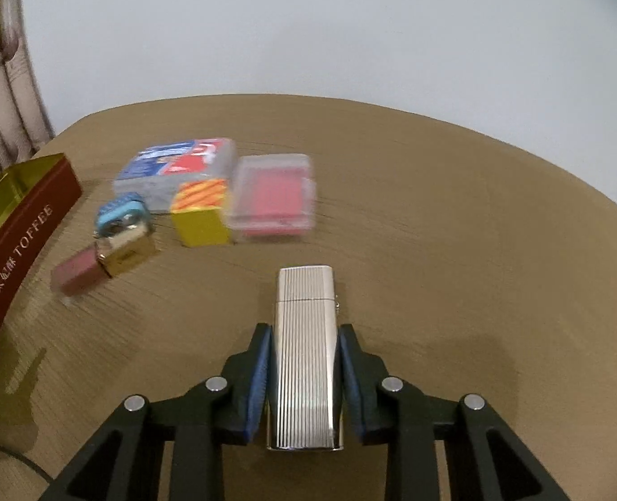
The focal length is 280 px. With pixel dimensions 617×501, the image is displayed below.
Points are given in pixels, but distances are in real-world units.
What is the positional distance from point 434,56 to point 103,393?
1.509 ft

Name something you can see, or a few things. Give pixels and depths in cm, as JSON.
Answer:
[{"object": "silver ribbed lighter", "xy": [305, 352], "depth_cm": 9.8}, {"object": "brown bench", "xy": [465, 284], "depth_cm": 14.7}]

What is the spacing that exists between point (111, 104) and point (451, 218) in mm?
695

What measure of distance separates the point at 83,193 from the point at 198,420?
28.8 cm

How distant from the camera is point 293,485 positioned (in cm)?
8.1

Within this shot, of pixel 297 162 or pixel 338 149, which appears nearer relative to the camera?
pixel 297 162

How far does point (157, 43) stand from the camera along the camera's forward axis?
1.100 feet

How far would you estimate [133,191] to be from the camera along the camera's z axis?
0.574ft

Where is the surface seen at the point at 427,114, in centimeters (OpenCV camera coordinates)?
(17.0, -19.4, 33.3)

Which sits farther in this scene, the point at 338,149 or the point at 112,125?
the point at 112,125

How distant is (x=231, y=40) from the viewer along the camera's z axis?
1.058 ft

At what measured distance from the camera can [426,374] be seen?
113 millimetres

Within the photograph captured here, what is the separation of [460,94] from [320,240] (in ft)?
1.033

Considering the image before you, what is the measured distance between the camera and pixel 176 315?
5.25 inches

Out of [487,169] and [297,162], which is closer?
[297,162]

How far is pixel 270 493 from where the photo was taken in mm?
78

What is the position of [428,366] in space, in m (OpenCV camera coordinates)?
(0.058, 0.056, 0.116)

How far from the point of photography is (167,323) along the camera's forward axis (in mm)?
130
